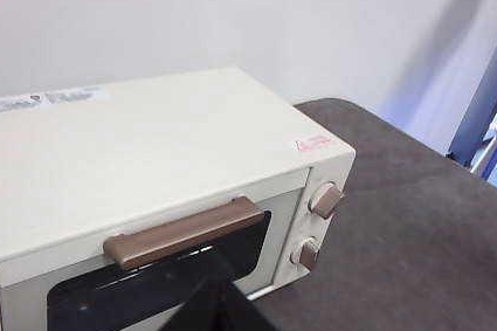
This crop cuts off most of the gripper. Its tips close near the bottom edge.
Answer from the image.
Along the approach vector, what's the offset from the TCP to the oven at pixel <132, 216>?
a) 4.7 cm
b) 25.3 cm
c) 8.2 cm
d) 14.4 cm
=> b)
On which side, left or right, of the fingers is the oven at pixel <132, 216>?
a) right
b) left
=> b)
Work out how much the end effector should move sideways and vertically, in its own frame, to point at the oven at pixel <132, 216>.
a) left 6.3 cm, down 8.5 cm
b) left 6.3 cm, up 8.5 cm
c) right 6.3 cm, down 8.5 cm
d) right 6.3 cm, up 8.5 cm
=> a)
